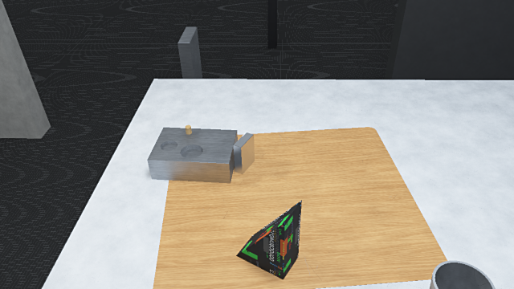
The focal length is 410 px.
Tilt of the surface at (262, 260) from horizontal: 90 deg
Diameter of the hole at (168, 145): 3.4 cm
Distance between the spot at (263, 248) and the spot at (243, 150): 23.6 cm
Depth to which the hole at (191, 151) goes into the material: 1.1 cm
